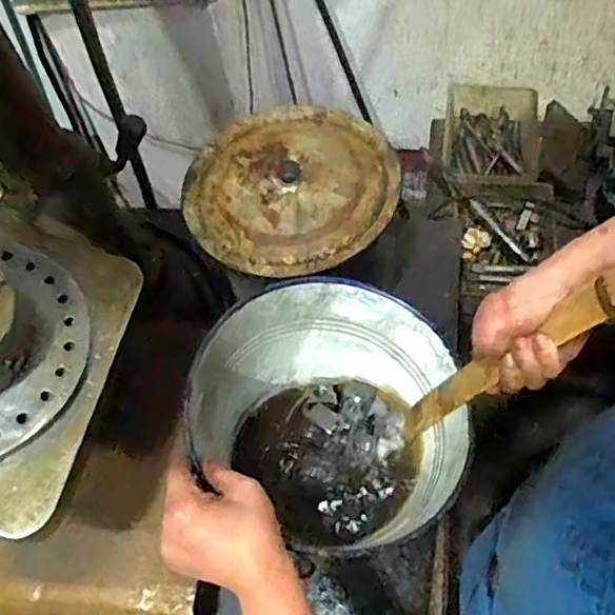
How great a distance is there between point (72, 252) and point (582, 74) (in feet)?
3.97

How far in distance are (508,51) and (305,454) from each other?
1.08 metres

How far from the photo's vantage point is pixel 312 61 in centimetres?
143.9

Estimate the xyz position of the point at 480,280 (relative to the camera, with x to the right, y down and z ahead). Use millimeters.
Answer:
(302, -47, 1085)

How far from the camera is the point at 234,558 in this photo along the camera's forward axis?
0.42m

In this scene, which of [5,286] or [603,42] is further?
[603,42]

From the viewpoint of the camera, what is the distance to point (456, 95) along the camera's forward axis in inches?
51.78

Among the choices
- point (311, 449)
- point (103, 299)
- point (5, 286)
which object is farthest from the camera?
point (311, 449)

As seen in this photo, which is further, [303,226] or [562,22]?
[562,22]

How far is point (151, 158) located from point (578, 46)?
95.3cm

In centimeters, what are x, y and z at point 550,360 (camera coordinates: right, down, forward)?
(17.3, 3.8, 44.4)

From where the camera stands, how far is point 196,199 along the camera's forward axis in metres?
0.76

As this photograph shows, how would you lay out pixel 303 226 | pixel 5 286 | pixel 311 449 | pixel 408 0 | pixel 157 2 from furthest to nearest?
pixel 408 0
pixel 157 2
pixel 303 226
pixel 311 449
pixel 5 286

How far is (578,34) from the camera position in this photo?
1.29 m

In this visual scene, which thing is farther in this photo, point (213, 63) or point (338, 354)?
point (213, 63)

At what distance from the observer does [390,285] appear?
0.93 meters

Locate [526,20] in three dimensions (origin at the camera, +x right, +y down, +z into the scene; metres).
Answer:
(0.450, -0.591, 1.283)

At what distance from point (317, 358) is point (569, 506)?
35.1 cm

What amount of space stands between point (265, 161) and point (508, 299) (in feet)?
1.28

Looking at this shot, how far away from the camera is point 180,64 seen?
1.16 metres

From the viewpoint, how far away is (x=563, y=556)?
349 millimetres

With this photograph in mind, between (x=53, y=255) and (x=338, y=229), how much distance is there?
0.30 meters

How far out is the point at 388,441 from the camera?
62.9 cm
